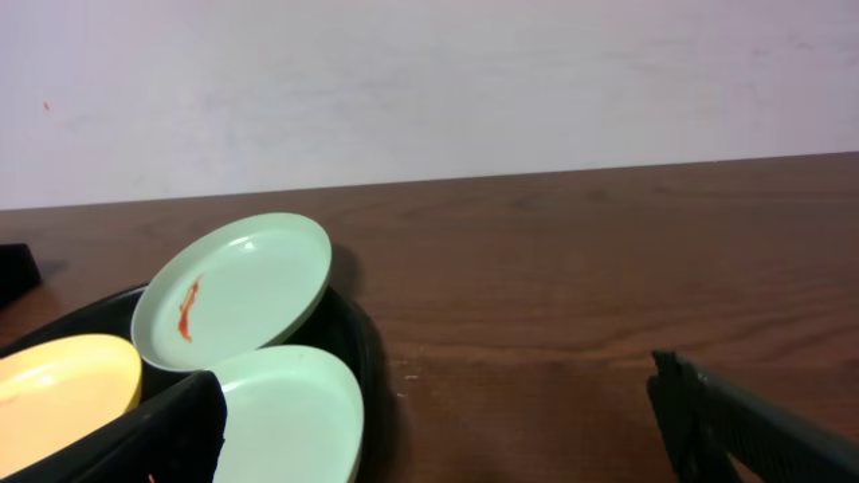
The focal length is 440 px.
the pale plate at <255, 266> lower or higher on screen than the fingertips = higher
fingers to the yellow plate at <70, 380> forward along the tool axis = 0.198 meters
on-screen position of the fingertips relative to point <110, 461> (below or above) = above
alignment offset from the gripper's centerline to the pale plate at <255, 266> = 0.167 meters to the left, then 0.128 meters down
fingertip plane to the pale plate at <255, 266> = 0.301 meters
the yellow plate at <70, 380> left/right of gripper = left
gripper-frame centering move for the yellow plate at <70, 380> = 0.291 meters to the left, then 0.179 meters down
